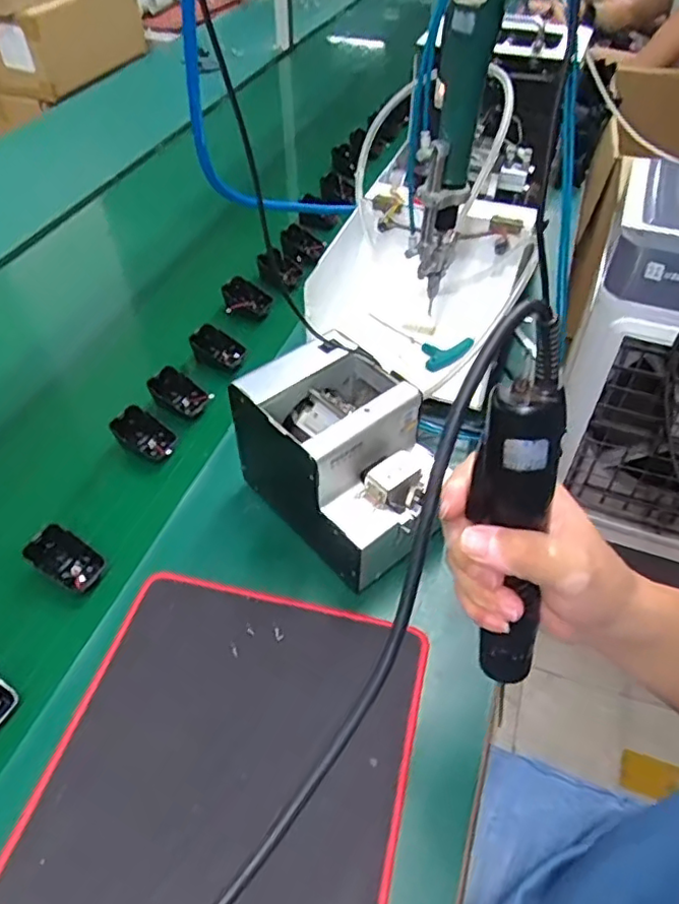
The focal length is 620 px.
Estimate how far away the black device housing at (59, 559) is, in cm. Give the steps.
Edge pixels: (35, 536), (98, 583)
Actual span ~ 7.4 cm
Span in the image = sqrt((98 - 35)**2 + (583 - 536)**2) = 79 px
Distance from the camera = focal length * actual span / span in the image = 620 * 7.4 / 79 = 58.1 cm
